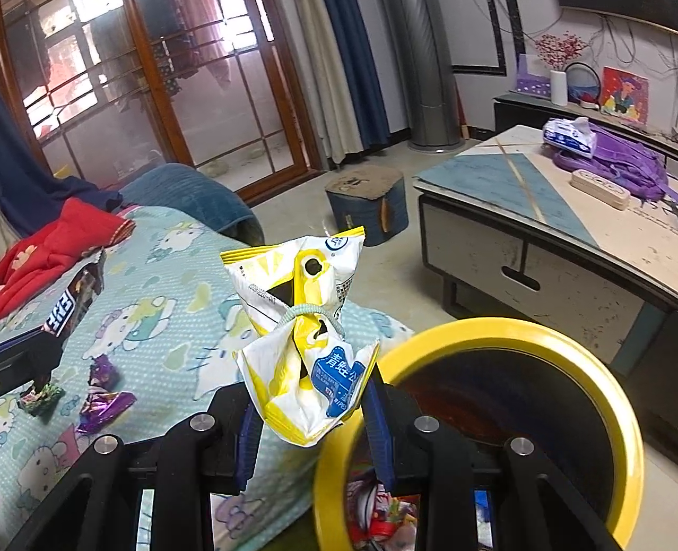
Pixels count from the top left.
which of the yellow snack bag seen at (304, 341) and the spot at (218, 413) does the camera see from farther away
the yellow snack bag seen at (304, 341)
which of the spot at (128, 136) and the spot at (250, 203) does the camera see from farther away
the spot at (250, 203)
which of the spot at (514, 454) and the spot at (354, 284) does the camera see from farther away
the spot at (354, 284)
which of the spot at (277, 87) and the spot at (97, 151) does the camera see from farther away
the spot at (277, 87)
